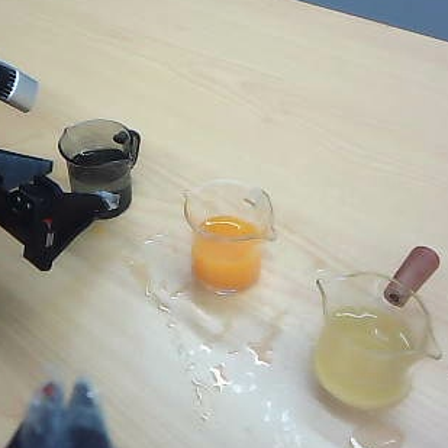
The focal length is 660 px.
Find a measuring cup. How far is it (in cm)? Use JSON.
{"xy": [374, 337], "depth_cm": 41.9}
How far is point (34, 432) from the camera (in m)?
0.08
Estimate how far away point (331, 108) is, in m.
0.64
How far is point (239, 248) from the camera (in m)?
0.45
